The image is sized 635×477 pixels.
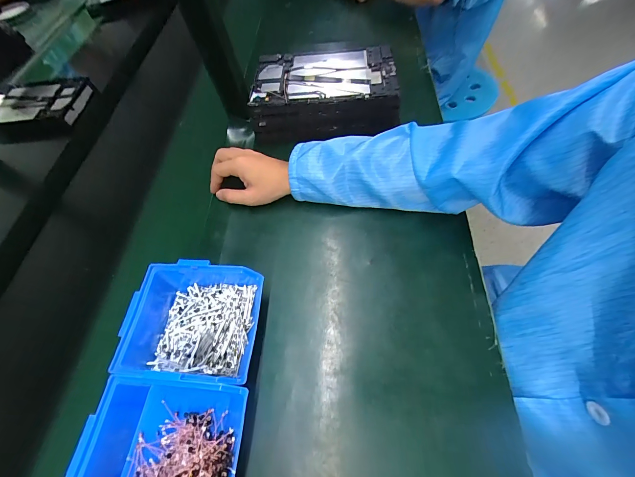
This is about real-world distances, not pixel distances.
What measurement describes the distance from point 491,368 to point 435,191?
0.694 feet

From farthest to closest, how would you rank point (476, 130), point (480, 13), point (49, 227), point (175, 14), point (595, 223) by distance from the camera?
point (49, 227) → point (480, 13) → point (175, 14) → point (476, 130) → point (595, 223)

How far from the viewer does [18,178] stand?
2.490ft

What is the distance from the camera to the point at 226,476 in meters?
0.262

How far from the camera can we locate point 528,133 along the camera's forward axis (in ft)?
0.923

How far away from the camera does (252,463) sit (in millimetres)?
294

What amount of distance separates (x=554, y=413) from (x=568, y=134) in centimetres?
28.7

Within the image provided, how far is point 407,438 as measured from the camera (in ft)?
0.975

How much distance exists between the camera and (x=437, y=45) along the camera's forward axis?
74.4 cm

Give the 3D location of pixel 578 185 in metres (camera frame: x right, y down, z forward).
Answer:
(0.250, -0.050, 0.278)

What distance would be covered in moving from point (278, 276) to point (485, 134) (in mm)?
303

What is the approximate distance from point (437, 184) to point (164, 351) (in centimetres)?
38.3

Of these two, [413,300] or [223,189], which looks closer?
[413,300]

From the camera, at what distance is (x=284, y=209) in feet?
1.465

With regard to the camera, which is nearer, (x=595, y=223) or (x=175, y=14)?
(x=595, y=223)

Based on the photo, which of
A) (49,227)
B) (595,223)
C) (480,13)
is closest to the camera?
(595,223)

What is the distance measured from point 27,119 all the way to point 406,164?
0.820 m

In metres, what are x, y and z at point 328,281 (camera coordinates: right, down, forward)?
(0.014, 0.058, 0.387)

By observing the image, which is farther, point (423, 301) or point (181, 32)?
point (181, 32)

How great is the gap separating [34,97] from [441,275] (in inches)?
39.26

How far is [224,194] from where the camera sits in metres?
0.451

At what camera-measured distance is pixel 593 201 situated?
0.248m

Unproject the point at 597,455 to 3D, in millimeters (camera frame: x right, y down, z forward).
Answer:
(264, 205, 274)
